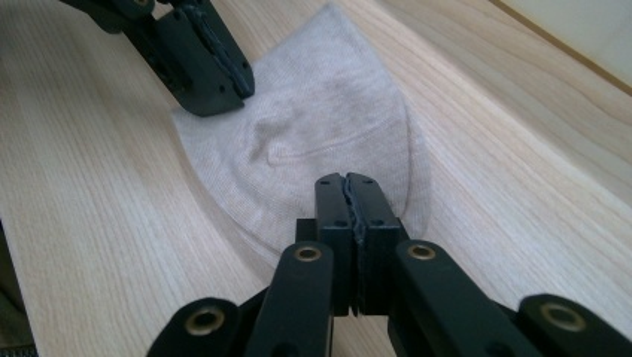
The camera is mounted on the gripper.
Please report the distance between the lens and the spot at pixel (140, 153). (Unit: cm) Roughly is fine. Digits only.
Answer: 14
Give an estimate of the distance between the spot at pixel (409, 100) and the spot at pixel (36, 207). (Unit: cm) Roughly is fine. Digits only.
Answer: 16
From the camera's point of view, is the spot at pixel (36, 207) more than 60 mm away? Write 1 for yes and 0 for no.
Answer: 1
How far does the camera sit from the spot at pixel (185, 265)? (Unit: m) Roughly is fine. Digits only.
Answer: 0.12
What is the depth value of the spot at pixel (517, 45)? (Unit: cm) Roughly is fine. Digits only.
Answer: 15
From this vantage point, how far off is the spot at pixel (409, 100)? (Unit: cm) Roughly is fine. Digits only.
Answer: 14
